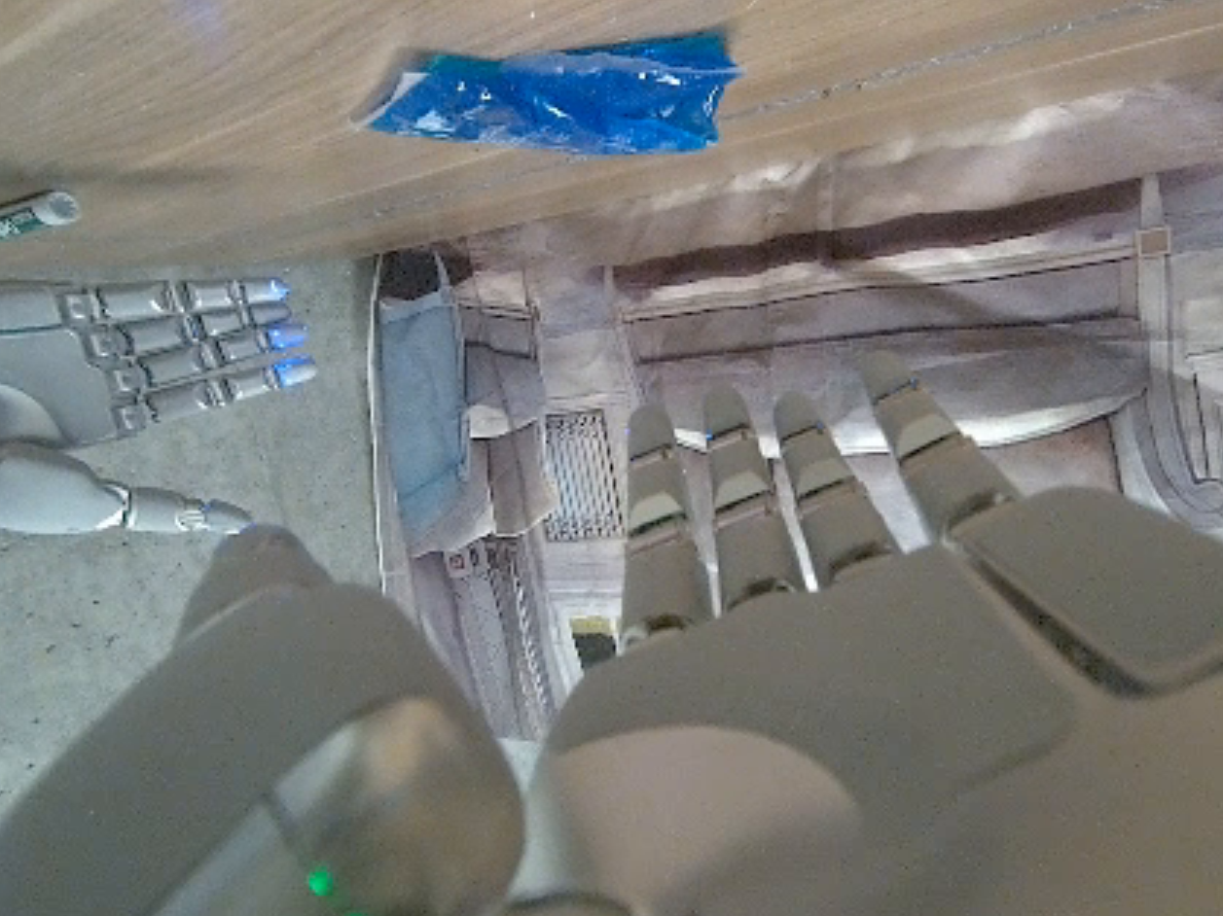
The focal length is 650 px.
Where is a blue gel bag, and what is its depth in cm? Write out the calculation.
Position in the image: (547, 97)
Opposite edges: (363, 119), (726, 89)
Apparent span = sqrt((726 - 363)^2 + (119 - 89)^2) = 364 px
Real span ≈ 19.7 cm
Depth = focal length * real span / apparent span = 650 * 19.7 / 364 = 35.2 cm
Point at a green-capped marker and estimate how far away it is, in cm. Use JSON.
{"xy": [7, 211], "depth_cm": 44.5}
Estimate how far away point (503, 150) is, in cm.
48.3
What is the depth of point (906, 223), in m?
0.70
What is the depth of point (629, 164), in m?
0.61
